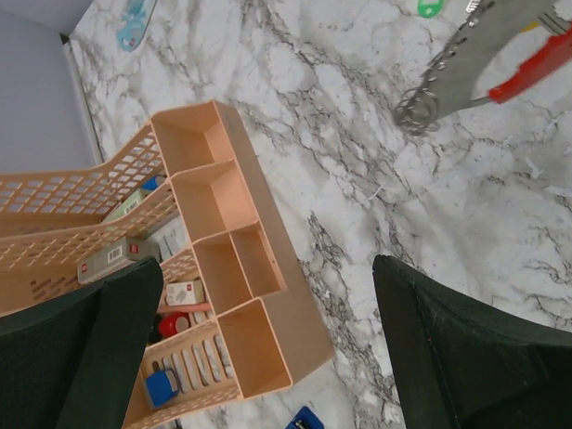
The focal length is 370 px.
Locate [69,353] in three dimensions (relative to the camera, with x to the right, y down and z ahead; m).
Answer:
(-0.051, 0.032, 0.084)

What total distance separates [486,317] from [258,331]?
0.337 m

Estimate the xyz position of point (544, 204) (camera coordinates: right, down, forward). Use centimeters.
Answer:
(20.8, -0.8, 29.1)

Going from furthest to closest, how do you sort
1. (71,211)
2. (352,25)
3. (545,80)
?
(71,211)
(352,25)
(545,80)

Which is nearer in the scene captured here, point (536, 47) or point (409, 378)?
point (409, 378)

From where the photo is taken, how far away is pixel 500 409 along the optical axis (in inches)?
2.58

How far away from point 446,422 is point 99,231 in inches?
18.49

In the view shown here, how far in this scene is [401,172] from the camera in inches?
13.95

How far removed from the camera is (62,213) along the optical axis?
547 mm

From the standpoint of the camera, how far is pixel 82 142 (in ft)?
2.142

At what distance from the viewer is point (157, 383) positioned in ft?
1.662

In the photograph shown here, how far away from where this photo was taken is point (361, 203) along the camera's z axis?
37.6cm

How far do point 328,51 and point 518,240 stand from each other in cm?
26.7

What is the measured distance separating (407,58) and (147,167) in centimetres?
36.8

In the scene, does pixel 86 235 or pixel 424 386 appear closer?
pixel 424 386

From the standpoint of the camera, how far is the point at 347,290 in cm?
38.2

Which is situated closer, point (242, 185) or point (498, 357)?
point (498, 357)

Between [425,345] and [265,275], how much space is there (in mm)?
308

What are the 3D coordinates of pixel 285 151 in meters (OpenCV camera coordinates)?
(-0.001, -0.073, 0.428)

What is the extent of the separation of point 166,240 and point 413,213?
33.6cm

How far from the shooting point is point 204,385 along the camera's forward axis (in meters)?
0.487

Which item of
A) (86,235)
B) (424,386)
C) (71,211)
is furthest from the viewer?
(71,211)

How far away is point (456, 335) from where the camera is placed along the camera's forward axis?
81mm
